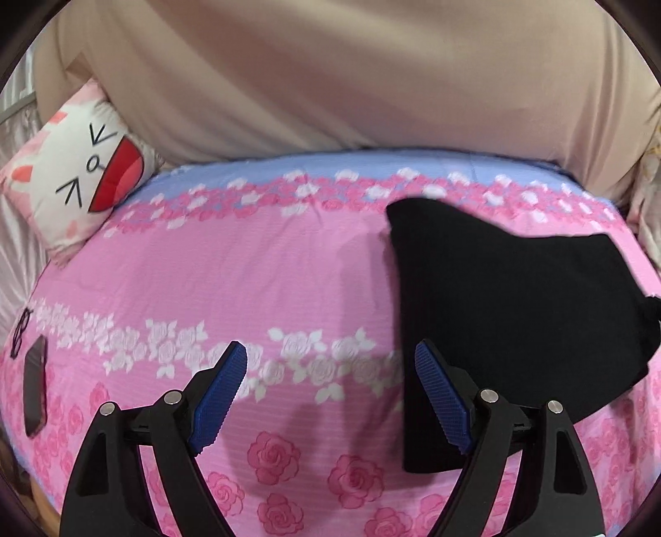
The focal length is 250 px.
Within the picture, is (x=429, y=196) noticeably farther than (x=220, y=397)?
Yes

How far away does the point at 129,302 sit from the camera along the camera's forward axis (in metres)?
0.230

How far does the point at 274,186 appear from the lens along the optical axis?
38.2 centimetres

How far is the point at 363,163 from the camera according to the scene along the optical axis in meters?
0.413

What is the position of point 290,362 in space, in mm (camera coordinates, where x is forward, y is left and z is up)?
(185, 31, -65)

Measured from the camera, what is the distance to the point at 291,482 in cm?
12.1

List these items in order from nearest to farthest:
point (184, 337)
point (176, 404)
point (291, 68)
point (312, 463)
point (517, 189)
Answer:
point (176, 404)
point (312, 463)
point (184, 337)
point (291, 68)
point (517, 189)

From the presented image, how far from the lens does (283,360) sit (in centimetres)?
18.6

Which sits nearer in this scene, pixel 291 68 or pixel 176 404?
pixel 176 404

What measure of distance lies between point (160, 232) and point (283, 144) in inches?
10.69

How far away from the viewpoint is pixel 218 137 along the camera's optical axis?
0.411m

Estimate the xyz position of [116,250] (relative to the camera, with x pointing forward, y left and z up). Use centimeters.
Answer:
(30.9, 35.7, 4.4)

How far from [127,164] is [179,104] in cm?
18.9

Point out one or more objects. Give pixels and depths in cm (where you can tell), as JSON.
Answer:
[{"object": "cat-face pillow", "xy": [79, 174]}, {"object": "phone", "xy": [35, 390]}, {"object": "pink rose-print bed", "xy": [248, 273], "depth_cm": 25.2}]

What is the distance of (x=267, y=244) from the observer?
0.282 m

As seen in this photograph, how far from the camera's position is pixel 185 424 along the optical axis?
61 millimetres

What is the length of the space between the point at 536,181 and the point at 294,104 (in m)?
0.483

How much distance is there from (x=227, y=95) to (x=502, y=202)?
487 millimetres
